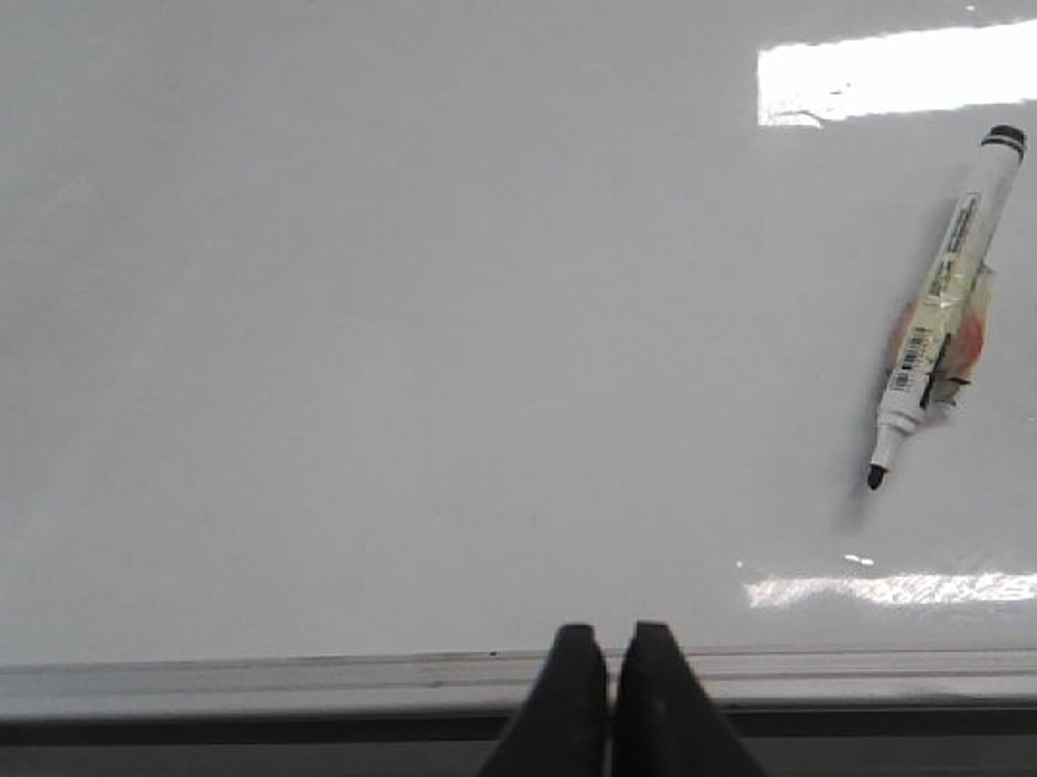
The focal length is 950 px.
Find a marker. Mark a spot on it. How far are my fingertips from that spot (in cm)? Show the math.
Where the fingertips would meet: pixel (609, 692), depth ≈ 11.6 cm
Marker: pixel (943, 318), depth ≈ 32.5 cm
Forward = object depth - fingertip depth = 32.5 - 11.6 = 20.9 cm
Right of the fingertips ≈ 11.3 cm
Down from the fingertips ≈ -6.9 cm
Distance = sqrt(forward^2 + right^2 + down^2) = sqrt(20.9^2 + 11.3^2 + (-6.9)^2) = 24.7 cm
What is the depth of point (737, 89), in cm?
37.7
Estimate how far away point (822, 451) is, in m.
0.338
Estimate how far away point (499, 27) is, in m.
0.392
